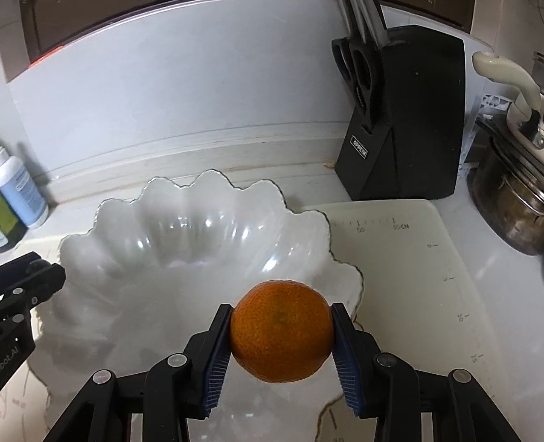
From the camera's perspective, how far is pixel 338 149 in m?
0.376

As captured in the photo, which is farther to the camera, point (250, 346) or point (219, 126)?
point (219, 126)

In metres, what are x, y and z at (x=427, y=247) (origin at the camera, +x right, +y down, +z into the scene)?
(0.186, 0.029, 0.275)

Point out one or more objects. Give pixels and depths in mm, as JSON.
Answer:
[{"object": "black knife block", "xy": [401, 118], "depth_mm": 232}]

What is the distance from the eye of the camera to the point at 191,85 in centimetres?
29.7

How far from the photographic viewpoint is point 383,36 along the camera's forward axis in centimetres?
17.4

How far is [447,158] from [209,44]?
0.326m

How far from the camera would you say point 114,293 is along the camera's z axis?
0.754ft

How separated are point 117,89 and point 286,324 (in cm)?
35.6

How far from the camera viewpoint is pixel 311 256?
0.212 metres

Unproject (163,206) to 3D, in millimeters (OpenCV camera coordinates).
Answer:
(-115, -17, 263)

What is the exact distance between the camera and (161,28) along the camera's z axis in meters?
0.233

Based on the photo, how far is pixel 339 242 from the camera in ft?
0.929

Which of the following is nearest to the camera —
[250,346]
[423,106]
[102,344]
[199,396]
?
[199,396]

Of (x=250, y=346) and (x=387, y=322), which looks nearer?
(x=250, y=346)

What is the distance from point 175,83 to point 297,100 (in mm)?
165

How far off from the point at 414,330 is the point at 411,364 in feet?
0.113

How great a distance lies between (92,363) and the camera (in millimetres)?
174
